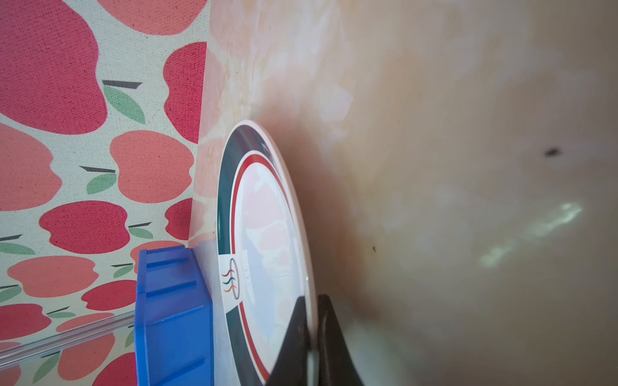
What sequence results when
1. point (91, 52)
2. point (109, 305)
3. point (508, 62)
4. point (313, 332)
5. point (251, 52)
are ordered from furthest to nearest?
1. point (109, 305)
2. point (91, 52)
3. point (251, 52)
4. point (313, 332)
5. point (508, 62)

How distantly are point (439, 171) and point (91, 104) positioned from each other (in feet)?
1.522

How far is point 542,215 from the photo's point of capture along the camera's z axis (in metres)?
0.048

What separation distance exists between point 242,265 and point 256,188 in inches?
3.08

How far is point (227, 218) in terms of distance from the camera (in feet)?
0.673

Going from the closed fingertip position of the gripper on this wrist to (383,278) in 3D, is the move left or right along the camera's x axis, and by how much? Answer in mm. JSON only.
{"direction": "right", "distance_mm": 28}

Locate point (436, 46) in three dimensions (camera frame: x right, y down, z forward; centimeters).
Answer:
(3.7, -3.8, 6.3)

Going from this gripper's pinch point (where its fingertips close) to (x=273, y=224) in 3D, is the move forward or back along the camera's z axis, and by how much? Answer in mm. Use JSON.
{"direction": "forward", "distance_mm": 49}

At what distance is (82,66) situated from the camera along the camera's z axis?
0.291 m

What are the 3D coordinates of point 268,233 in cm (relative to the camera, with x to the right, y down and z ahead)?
(-3.0, 3.2, 15.0)

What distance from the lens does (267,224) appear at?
15.0cm

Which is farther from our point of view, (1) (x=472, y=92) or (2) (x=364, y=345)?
(2) (x=364, y=345)

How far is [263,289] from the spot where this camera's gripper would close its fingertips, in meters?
0.082

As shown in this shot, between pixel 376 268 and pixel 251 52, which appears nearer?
pixel 376 268

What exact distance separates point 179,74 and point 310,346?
1.318 feet

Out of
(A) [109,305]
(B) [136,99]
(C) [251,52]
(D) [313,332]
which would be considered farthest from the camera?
(A) [109,305]

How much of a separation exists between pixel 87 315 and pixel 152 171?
0.630m

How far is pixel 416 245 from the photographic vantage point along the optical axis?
0.232 feet

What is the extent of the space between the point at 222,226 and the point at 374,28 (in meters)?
0.197

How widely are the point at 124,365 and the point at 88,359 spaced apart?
10.3 centimetres

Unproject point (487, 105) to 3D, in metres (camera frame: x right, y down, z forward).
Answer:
(0.044, -0.019, 0.055)

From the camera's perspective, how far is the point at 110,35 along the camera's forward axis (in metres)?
0.281

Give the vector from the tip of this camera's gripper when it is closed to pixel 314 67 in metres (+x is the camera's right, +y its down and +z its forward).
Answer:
(0.002, -0.105, 0.014)

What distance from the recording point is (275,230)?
0.460ft

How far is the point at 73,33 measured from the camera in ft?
0.874

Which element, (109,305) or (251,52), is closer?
(251,52)

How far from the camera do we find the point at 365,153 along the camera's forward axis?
0.281 ft
